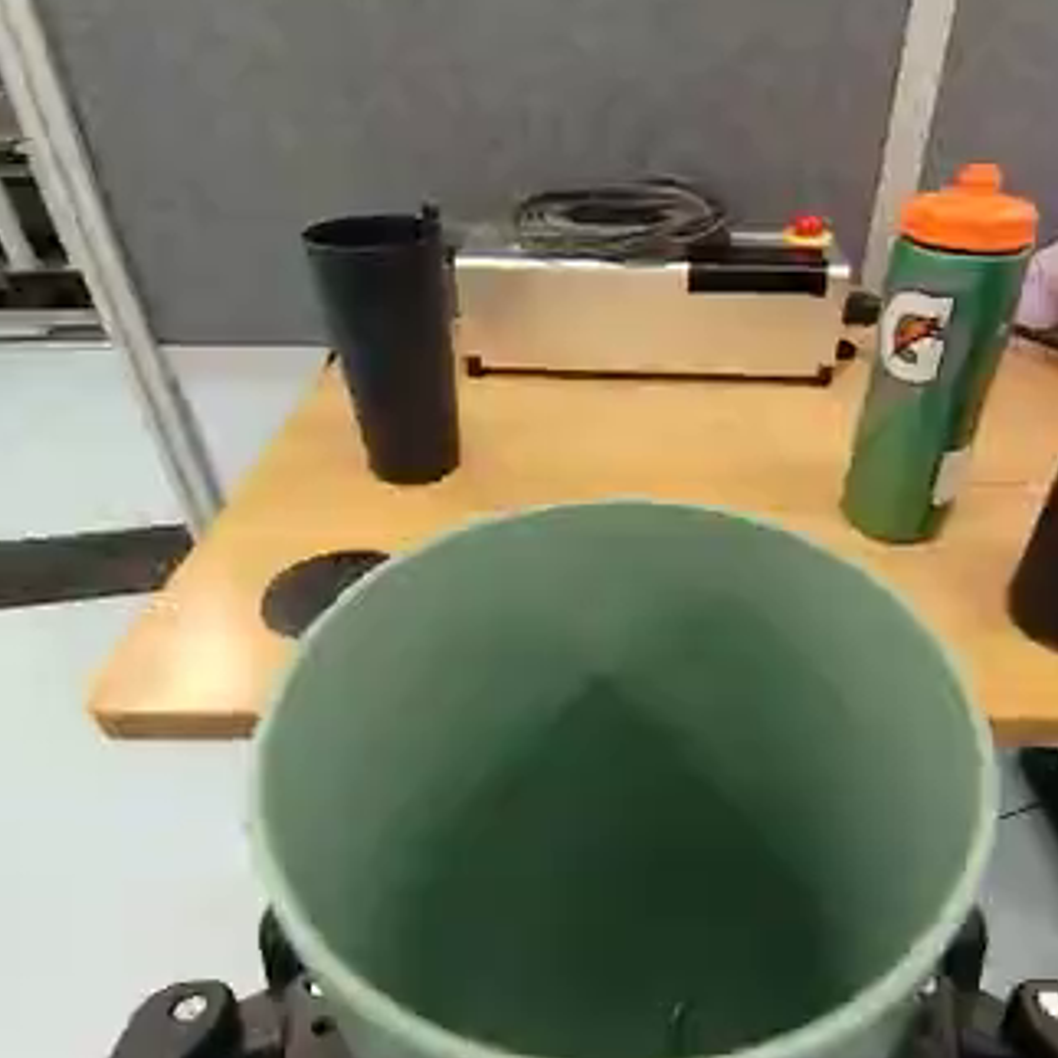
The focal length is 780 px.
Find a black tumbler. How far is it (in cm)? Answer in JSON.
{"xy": [397, 358], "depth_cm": 52.3}
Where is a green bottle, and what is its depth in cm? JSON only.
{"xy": [928, 381], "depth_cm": 46.1}
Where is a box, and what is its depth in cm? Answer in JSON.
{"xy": [650, 316], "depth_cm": 70.3}
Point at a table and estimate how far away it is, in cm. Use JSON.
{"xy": [666, 450], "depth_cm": 63.6}
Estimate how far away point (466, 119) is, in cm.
78.1
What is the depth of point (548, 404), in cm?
70.0
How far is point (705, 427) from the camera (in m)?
0.67
